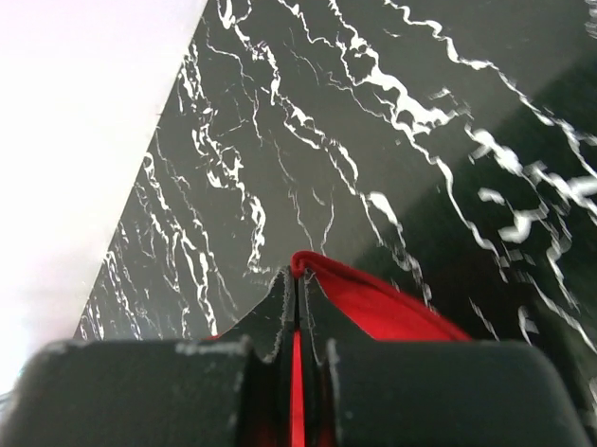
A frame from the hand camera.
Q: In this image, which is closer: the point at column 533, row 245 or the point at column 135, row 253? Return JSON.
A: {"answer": "point at column 533, row 245"}
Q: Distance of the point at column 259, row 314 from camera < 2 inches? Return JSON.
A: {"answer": false}
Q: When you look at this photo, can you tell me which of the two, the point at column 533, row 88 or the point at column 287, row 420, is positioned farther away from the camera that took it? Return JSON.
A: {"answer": "point at column 533, row 88"}
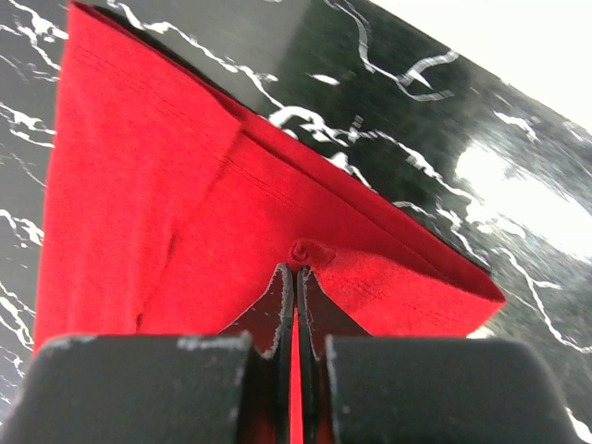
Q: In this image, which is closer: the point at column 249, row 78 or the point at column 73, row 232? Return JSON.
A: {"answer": "point at column 249, row 78"}
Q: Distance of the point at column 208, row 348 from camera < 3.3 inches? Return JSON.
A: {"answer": true}
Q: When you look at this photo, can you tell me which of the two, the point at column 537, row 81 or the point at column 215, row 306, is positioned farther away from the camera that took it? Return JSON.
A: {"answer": "point at column 215, row 306"}
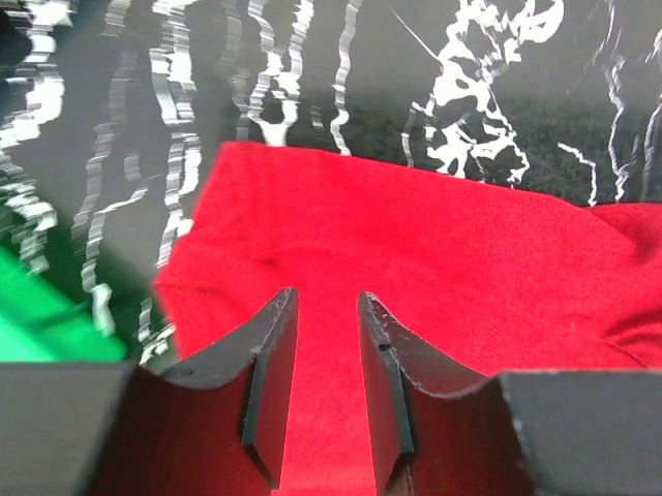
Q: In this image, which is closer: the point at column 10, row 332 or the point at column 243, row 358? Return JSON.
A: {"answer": "point at column 243, row 358"}
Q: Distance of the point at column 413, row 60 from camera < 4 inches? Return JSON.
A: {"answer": false}
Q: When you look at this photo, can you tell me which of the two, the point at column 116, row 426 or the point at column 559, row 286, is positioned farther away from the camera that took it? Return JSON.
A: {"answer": "point at column 559, row 286"}
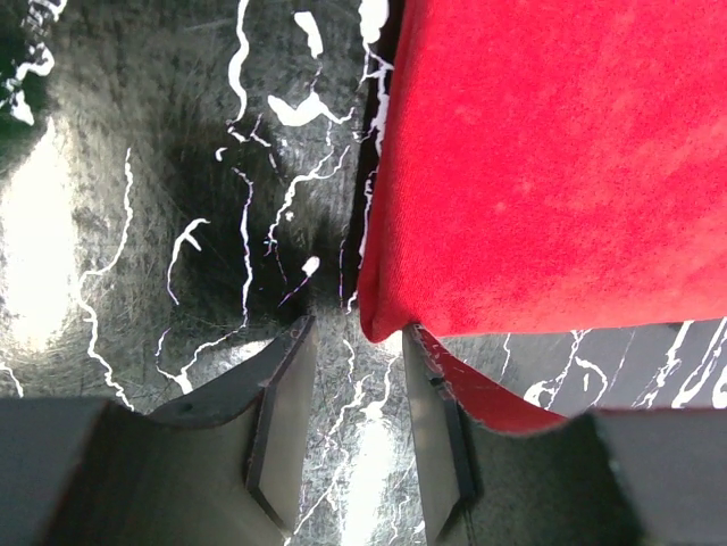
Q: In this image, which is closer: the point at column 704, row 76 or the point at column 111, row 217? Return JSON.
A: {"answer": "point at column 111, row 217"}
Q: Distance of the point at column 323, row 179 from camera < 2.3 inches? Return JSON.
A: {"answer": false}
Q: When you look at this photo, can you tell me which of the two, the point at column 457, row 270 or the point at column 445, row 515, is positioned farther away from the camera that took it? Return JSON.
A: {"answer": "point at column 457, row 270"}
